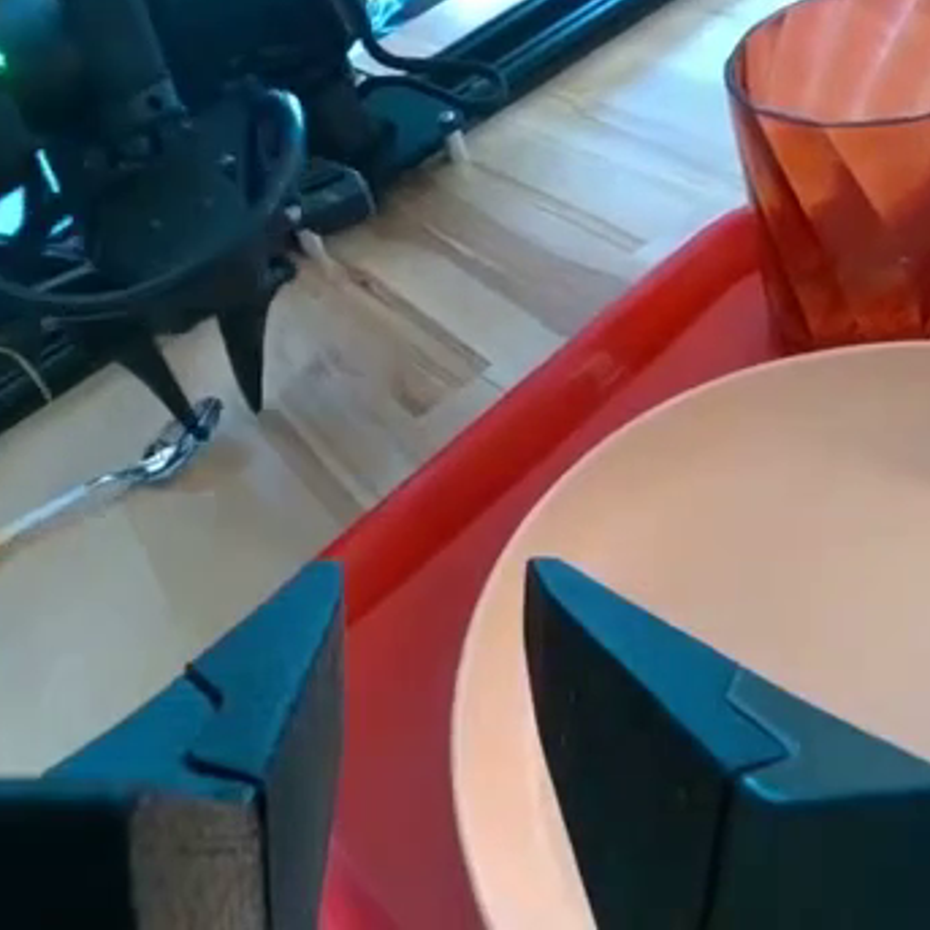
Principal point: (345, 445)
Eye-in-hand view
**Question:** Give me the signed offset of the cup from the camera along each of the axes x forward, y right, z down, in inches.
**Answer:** (11.6, 7.1, -4.9)

